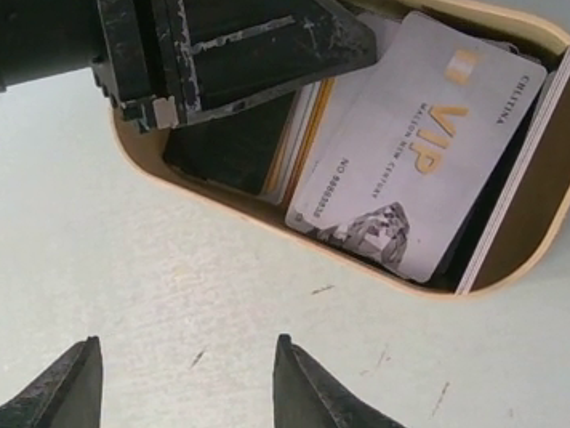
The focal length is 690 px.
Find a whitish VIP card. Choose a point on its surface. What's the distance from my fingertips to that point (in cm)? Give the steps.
Where the fingertips would meet: pixel (185, 356), depth ≈ 14.9 cm
Whitish VIP card: pixel (415, 145), depth ≈ 25.7 cm
Ahead = object depth - fingertip depth = 25.7 - 14.9 = 10.8 cm
Right of the fingertips ≈ 8.4 cm
Down from the fingertips ≈ -6.6 cm
Total distance = √(ahead² + right² + down²) = √(10.8² + 8.4² + (-6.6)²) = 15.2 cm
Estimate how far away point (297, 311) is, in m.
0.314
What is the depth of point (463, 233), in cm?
25.2
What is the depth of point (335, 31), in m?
0.249
